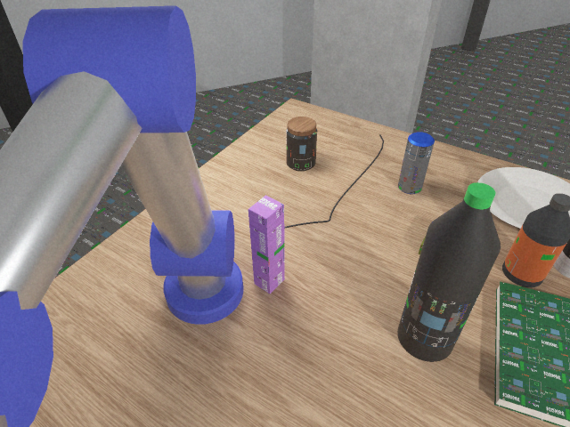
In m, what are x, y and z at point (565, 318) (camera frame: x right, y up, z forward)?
(0.453, -0.171, 0.733)

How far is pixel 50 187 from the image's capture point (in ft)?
1.014

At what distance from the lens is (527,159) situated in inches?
98.24

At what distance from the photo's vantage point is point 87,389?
66.0cm

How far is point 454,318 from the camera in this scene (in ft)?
2.034

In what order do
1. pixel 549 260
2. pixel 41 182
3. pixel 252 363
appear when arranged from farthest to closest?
pixel 549 260 > pixel 252 363 > pixel 41 182

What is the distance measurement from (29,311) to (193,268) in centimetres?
36.2

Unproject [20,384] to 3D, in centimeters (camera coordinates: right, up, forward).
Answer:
(-18.6, -12.0, 29.7)

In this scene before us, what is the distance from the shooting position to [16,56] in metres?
1.930

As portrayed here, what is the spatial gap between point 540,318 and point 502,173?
402 mm

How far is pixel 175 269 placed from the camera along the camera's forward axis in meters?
0.670

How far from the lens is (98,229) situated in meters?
2.099

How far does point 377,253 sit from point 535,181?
0.437 meters

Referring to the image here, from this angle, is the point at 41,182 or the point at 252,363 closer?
the point at 41,182

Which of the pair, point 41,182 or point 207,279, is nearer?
point 41,182

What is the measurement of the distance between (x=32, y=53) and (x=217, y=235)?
371 millimetres

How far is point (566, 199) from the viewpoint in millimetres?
712
